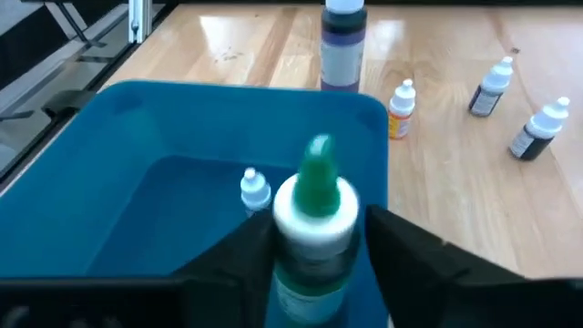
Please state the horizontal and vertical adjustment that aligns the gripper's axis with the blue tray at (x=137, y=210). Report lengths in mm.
left by 123 millimetres and down by 48 millimetres
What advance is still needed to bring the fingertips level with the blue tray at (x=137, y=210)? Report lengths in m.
0.091 metres
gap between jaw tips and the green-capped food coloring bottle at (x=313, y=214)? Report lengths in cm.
2.2 centimetres
